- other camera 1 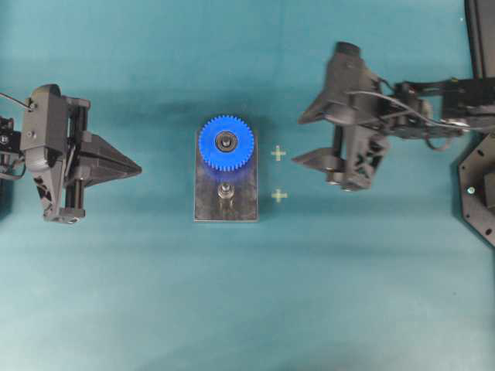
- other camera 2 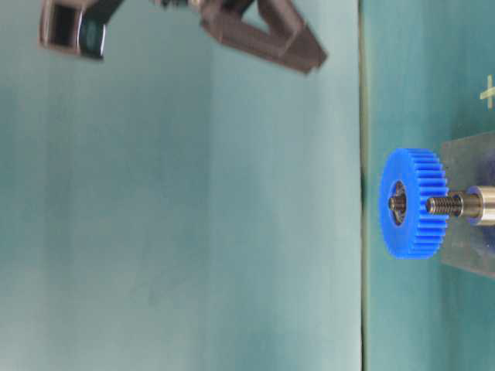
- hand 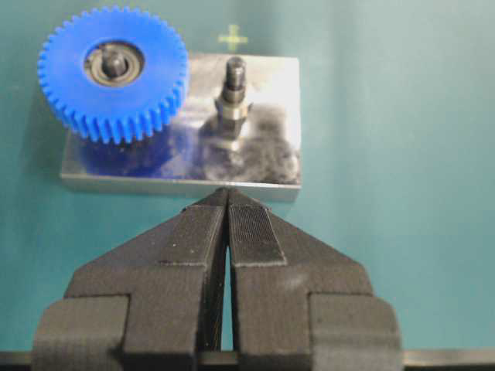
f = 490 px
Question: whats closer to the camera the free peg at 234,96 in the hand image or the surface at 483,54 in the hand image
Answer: free peg at 234,96 in the hand image

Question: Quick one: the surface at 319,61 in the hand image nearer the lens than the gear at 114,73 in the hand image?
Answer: No.

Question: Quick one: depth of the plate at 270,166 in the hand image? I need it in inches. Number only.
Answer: 12.1

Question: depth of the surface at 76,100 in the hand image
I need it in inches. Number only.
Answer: 10.1

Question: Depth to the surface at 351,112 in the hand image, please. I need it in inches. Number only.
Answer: 13.8

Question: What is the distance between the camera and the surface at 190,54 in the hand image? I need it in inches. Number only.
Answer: 13.3

